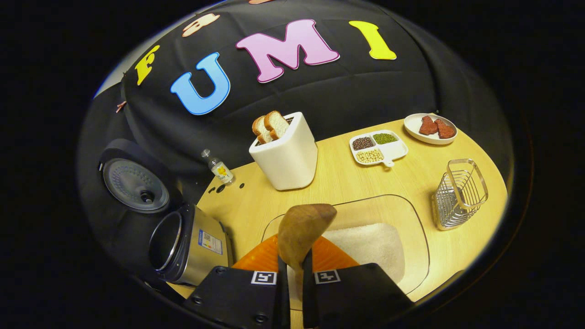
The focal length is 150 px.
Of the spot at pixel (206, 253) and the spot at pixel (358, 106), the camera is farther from the spot at pixel (358, 106).
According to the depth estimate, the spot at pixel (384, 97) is 49.5 cm from the camera.
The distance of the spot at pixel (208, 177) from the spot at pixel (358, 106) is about 86.6 cm.
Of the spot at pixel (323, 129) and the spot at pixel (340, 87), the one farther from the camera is the spot at pixel (323, 129).
